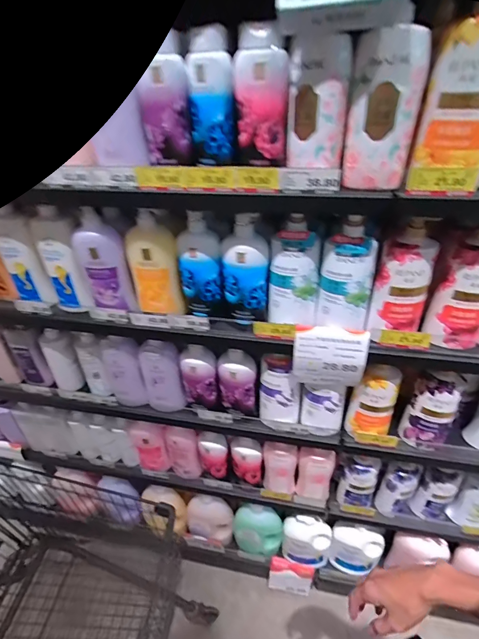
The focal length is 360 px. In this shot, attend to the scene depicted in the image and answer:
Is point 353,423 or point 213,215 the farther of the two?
point 353,423

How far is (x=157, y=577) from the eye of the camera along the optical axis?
1.188 meters

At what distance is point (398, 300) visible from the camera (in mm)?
655

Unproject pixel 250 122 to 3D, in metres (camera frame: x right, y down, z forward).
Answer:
(0.017, -0.300, 0.543)

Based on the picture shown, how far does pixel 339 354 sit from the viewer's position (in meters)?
0.722

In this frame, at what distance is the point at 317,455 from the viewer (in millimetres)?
978

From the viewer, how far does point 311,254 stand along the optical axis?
0.668 metres

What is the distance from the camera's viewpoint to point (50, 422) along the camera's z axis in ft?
3.896

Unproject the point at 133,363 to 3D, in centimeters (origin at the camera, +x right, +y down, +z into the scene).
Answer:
(-27.3, 11.5, 91.7)

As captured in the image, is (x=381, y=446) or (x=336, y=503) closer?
(x=381, y=446)

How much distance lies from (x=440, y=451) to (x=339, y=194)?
2.167ft

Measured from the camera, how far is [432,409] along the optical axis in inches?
31.13

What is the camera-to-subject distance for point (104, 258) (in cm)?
74.7

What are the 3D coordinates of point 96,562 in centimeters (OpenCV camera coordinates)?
(-45.8, 77.6, 113.7)

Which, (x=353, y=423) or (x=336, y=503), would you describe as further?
(x=336, y=503)

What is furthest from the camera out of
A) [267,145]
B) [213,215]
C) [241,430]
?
[241,430]

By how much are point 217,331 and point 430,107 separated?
53.3cm

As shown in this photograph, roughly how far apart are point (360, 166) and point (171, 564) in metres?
1.347

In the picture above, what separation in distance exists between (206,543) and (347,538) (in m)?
0.492

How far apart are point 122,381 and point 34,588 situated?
656 millimetres

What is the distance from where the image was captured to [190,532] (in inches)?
50.23

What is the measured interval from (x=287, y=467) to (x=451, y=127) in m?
0.894

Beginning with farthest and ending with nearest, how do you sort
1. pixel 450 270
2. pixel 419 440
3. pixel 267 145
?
1. pixel 419 440
2. pixel 450 270
3. pixel 267 145
